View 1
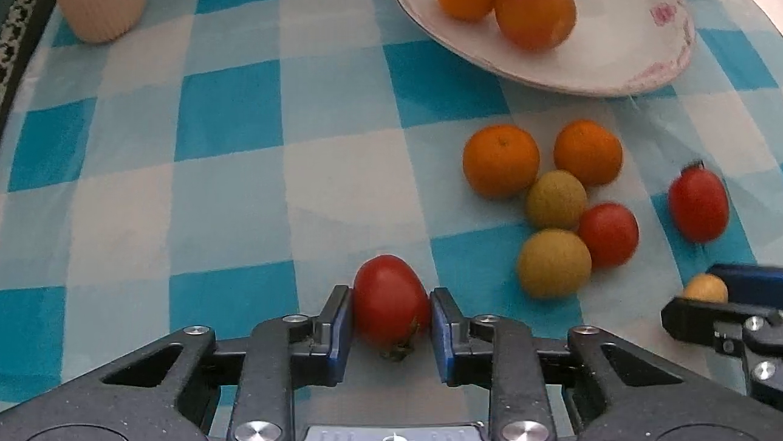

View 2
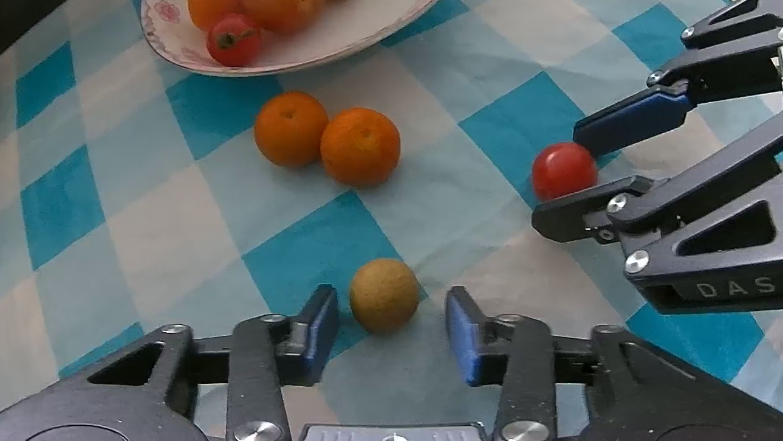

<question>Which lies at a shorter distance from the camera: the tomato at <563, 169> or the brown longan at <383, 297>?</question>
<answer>the brown longan</answer>
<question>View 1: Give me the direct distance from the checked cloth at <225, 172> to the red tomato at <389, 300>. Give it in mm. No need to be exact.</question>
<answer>105 mm</answer>
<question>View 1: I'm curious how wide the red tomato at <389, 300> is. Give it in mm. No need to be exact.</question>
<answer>29 mm</answer>
